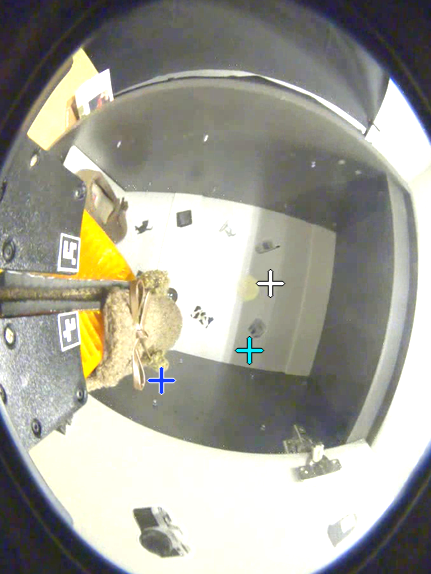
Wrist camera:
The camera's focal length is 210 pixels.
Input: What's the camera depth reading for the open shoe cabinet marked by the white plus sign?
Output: The camera is separated from the open shoe cabinet marked by the white plus sign by 40.3 centimeters.
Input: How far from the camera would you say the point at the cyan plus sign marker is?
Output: From the viewpoint of this photo, the point at the cyan plus sign marker is 40.8 centimeters away.
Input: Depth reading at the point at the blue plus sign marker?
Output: The picture puts the point at the blue plus sign marker at a depth of 28.1 centimeters.
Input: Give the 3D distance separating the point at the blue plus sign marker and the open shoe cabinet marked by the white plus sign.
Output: The 3D distance between the point at the blue plus sign marker and the open shoe cabinet marked by the white plus sign comes to 29.4 centimeters.
